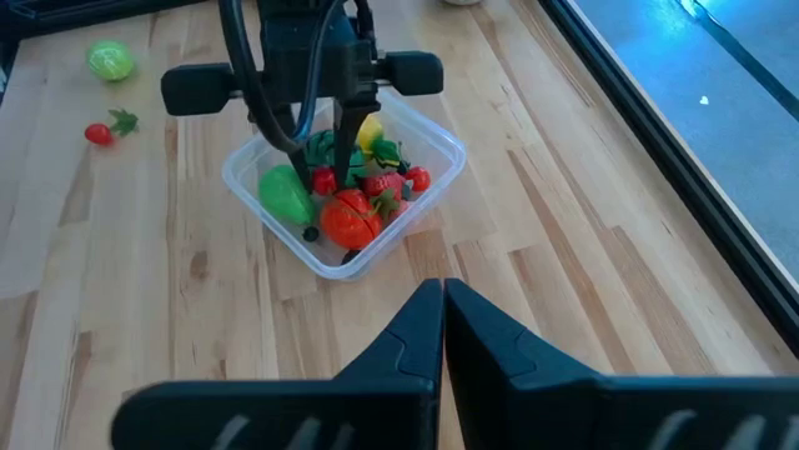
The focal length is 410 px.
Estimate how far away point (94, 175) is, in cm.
44.7
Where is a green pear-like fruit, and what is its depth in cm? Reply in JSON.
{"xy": [284, 198], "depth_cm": 37.4}
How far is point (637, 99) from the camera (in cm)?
44.2
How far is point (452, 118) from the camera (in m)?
0.461
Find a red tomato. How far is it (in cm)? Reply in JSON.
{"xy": [98, 135], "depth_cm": 45.3}
